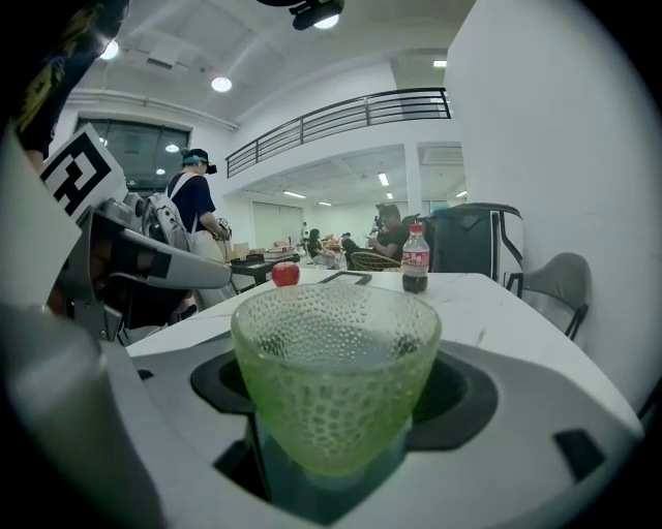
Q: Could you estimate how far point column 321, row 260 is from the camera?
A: 333 cm.
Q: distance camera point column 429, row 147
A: 212 cm.
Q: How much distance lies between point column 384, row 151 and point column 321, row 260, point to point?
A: 249 cm.
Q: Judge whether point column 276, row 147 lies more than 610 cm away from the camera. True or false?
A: False.
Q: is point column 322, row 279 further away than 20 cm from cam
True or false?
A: True.
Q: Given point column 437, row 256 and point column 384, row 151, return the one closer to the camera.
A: Point column 437, row 256.
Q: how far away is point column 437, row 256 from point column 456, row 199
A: 615 cm.
